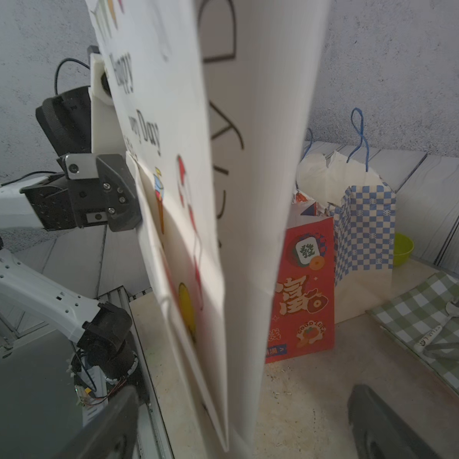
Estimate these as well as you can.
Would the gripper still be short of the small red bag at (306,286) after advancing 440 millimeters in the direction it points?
no

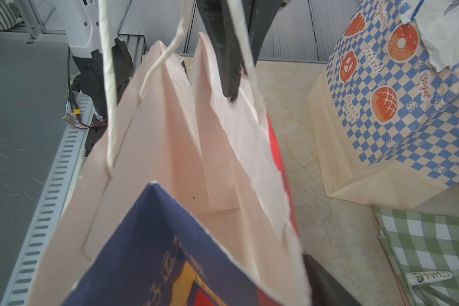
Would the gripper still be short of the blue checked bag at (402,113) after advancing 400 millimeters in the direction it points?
no

